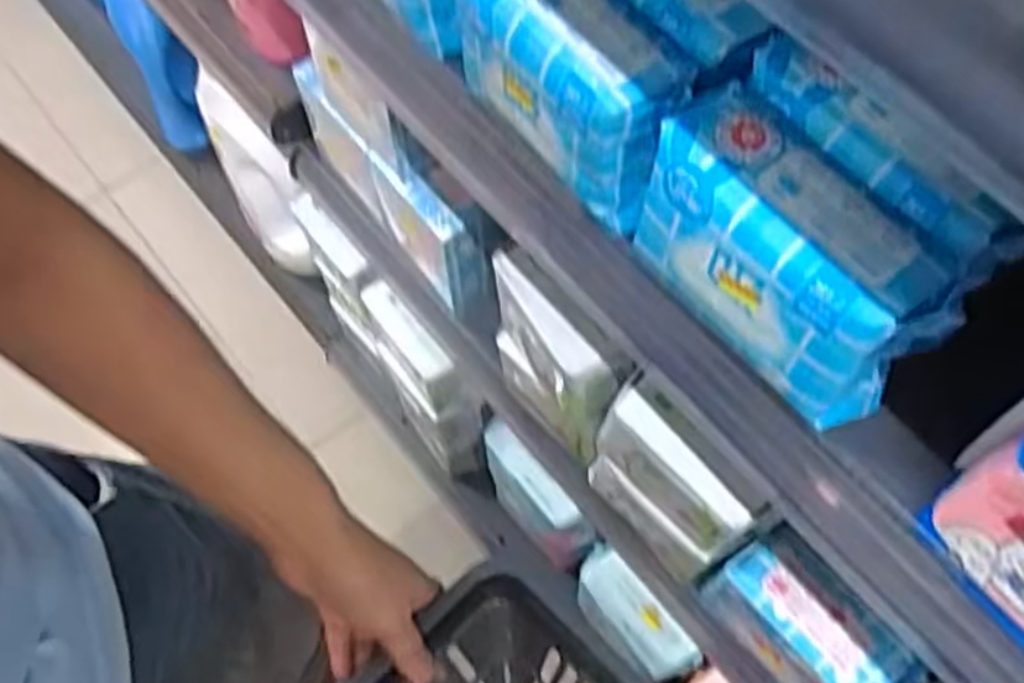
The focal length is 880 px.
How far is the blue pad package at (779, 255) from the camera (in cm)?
38.3
